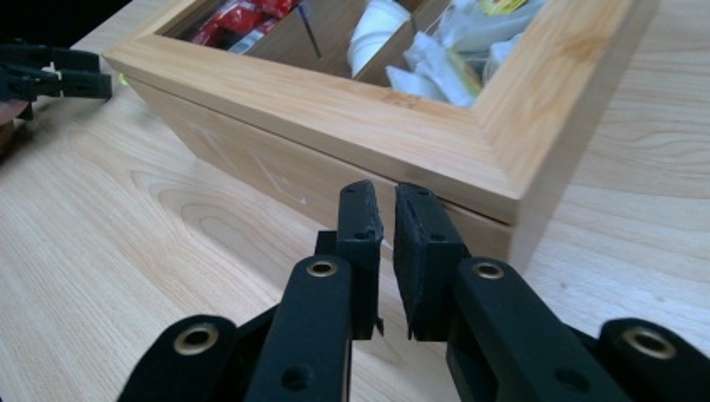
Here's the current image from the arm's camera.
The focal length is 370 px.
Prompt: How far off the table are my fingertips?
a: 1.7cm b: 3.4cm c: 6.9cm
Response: c

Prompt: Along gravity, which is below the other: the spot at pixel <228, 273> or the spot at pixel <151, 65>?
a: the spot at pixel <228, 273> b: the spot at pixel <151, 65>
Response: a

